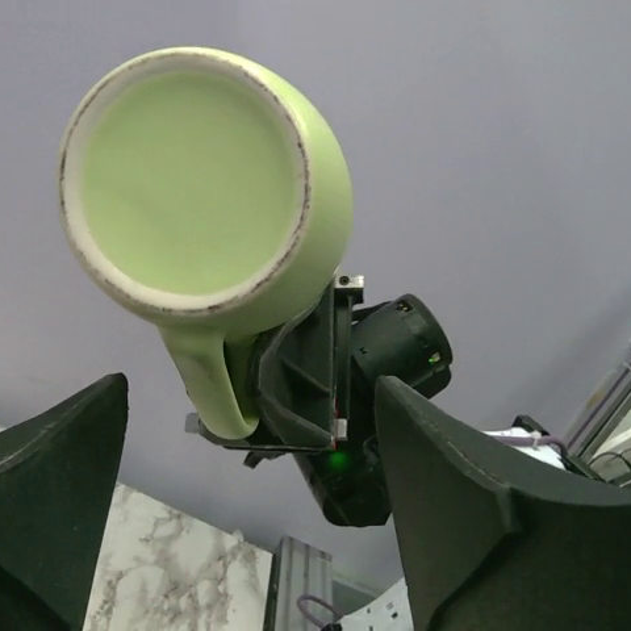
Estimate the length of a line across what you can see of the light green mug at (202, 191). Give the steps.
Physical size ≈ 6.8 cm
Opposite edges: (111, 72), (297, 315)
Apparent size = √((297 − 111)² + (315 − 72)²) = 306 px
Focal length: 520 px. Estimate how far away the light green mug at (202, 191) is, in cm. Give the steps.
Distance from the camera = focal length × physical size / apparent size = 520 × 6.8 / 306 = 11.6 cm
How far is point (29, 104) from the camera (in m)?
0.688
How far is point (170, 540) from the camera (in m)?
0.753
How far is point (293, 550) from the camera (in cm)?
84.6
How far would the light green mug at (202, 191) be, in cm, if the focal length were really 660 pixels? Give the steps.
Distance from the camera = focal length × physical size / apparent size = 660 × 6.8 / 306 = 14.7 cm
